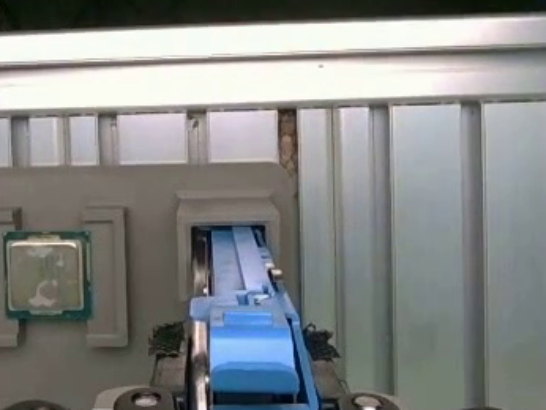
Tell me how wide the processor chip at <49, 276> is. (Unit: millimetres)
Approximately 36 millimetres.

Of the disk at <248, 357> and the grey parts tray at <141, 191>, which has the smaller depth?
It looks like the disk is nearer.

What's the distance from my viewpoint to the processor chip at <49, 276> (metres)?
Close to 0.261 metres.

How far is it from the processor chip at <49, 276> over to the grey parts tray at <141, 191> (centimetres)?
I'd say 5.2 centimetres.

